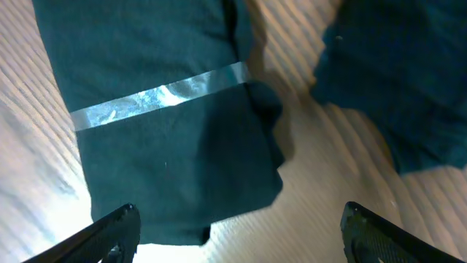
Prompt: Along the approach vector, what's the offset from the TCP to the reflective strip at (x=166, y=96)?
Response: About 6.5 cm.

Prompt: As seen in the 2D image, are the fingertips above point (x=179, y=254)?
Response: Yep.

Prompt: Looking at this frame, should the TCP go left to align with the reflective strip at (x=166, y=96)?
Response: Yep

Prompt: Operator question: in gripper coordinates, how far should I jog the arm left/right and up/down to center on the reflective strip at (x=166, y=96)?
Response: Left: 4.0 cm, up: 2.9 cm.

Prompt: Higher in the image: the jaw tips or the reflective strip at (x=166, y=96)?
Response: The reflective strip at (x=166, y=96).

